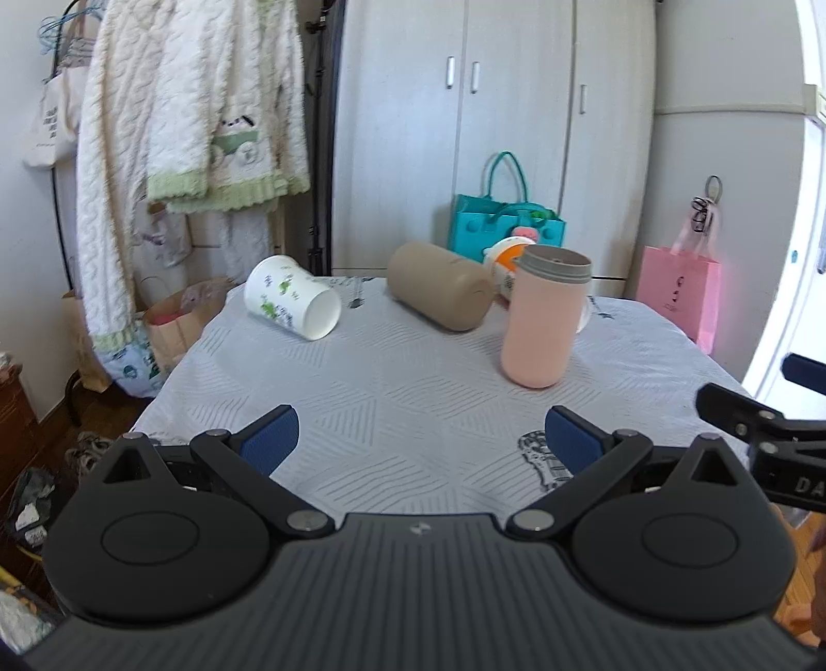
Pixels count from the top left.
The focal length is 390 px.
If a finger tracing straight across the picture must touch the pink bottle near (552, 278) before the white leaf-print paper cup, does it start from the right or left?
right
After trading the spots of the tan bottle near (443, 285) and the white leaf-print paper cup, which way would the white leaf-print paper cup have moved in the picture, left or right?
right
